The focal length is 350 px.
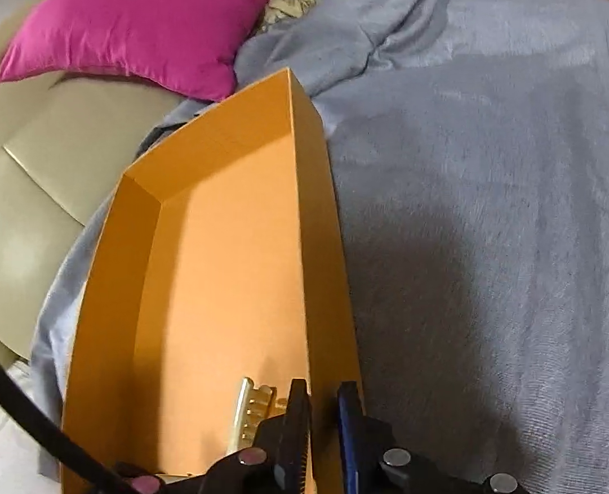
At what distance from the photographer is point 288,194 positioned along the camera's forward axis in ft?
0.85

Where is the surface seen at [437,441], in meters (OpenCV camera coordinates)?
(0.060, 0.086, 0.129)

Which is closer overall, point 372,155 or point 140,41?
point 372,155

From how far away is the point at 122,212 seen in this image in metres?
0.30

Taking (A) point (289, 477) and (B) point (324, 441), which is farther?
(B) point (324, 441)

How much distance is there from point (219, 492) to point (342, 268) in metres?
0.14

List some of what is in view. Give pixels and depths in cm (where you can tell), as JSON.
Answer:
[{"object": "clip", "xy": [249, 409], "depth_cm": 16.4}, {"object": "magenta cushion", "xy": [145, 14]}, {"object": "grey cloth", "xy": [539, 239], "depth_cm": 16.5}]

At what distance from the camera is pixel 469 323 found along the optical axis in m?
0.16

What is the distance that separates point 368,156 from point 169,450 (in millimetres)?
260

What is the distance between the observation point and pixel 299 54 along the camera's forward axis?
0.42 metres

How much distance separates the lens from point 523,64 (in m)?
0.30

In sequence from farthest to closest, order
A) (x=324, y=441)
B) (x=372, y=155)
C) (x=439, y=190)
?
(x=372, y=155), (x=439, y=190), (x=324, y=441)

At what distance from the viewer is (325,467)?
0.10 metres

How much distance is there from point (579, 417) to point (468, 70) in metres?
0.35

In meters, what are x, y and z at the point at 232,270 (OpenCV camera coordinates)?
(-0.051, 0.016, 0.243)

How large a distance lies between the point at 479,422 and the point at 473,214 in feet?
0.41

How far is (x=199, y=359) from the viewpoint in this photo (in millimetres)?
215

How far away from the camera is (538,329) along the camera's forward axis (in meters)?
0.14
